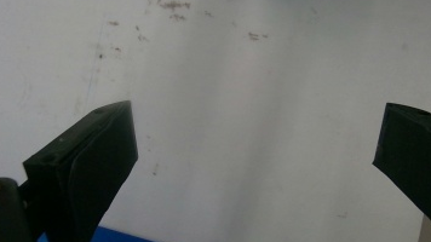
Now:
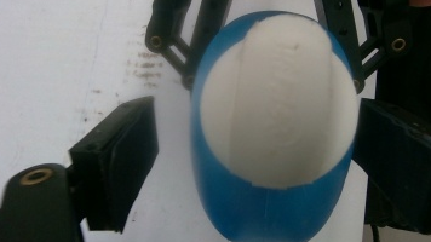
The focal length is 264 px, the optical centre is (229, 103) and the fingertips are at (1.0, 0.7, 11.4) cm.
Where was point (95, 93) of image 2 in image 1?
[111, 26]
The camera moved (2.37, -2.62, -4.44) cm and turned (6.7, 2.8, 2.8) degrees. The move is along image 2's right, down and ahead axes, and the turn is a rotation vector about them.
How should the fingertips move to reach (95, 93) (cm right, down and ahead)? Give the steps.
Match in image 1: (111, 26)
Lens distortion: small
Corrected for the turn = (111, 26) rotated by (-6.7, -2.8, -2.8) degrees = (96, 63)
Parallax in y = 63 - 93 = -30 px
Pixels from centre = 63 - 103 = -40 px
Depth = (focal length * move down - pixels from centre * move ahead) / parallax = (264 * (-2.62) - (-40) * (-4.44)) / (-30) = (-691.68 - 177.6) / (-30) = -869.28 / (-30) = 29.0 cm
Right of the camera: about -14.9 cm
Down from the camera: about -1.0 cm
From the fingertips = (right, down, depth) - fingertips = (-14.9, -1.0, 29.0) - (1.0, 0.7, 11.4) = (-15.9, -1.7, 17.6) cm
Is that point where the fingertips would close? no
